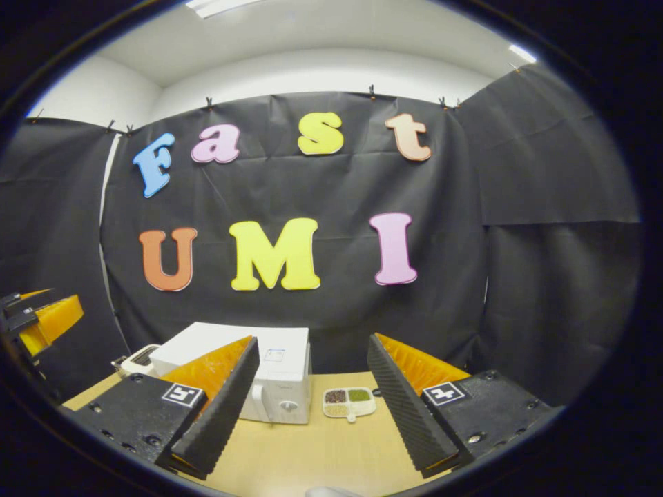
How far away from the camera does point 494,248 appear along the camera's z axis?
0.75m

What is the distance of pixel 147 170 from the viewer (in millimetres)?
713

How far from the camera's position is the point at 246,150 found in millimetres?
813

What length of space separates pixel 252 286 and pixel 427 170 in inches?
35.97

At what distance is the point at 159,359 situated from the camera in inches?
13.81

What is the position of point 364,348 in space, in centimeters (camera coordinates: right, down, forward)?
(15.3, 47.6, 84.5)

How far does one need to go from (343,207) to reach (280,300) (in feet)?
1.59

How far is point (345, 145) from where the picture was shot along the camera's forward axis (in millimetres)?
846

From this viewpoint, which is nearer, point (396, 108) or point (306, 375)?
point (306, 375)

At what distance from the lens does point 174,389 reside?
0.06 m

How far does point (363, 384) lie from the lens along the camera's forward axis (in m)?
0.64

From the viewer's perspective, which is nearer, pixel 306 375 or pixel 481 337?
pixel 306 375

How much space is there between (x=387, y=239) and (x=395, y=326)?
1.334 feet

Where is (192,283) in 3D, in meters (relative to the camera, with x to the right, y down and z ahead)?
(-0.552, 0.158, 0.746)

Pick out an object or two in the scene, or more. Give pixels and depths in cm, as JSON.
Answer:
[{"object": "food tray", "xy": [349, 403], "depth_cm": 52.2}, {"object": "microwave oven", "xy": [275, 376], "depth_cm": 38.5}]

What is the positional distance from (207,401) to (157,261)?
967 millimetres

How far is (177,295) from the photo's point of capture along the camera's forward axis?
0.74m
